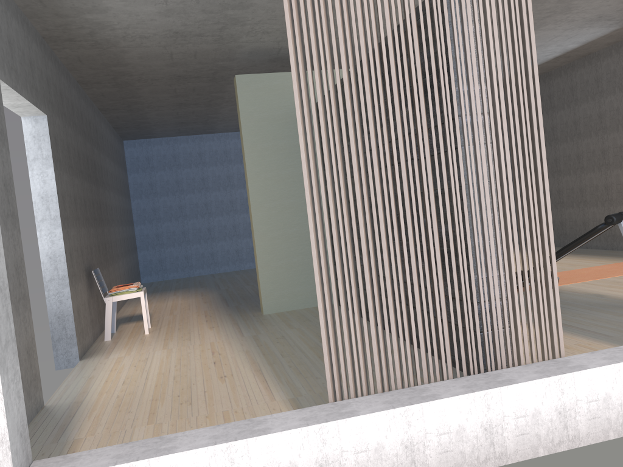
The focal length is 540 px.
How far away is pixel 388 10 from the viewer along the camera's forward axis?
220 cm

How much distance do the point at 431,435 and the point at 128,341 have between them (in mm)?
3758

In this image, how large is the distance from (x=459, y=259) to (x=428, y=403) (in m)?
0.62

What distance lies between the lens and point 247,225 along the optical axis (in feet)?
35.7

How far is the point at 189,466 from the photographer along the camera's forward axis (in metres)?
1.85

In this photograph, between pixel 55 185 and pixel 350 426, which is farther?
pixel 55 185

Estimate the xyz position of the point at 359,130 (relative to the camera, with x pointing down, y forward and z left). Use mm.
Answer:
(-420, 2198, -197)

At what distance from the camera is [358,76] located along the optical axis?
2.19 metres

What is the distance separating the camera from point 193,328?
212 inches

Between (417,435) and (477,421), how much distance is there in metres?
0.25

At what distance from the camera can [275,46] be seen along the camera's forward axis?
5.60 m

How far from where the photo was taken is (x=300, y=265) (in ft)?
18.9

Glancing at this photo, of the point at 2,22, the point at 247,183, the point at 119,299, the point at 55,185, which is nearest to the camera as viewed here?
the point at 2,22

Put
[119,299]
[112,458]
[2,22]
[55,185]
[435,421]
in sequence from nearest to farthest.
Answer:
1. [112,458]
2. [435,421]
3. [2,22]
4. [55,185]
5. [119,299]

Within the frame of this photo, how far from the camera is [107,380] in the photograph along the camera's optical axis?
3.81 metres

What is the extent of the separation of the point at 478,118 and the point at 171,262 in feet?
29.6

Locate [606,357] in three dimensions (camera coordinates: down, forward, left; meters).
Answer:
(0.53, 2.33, -1.27)

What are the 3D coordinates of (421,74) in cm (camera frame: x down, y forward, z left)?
(-66, 225, -46)

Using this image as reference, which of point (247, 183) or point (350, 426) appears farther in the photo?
point (247, 183)

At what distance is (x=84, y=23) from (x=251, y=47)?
1.69 metres

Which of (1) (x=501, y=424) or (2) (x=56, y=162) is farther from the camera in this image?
(2) (x=56, y=162)

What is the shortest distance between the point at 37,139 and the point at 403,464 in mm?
3882

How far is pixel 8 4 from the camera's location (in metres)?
3.72
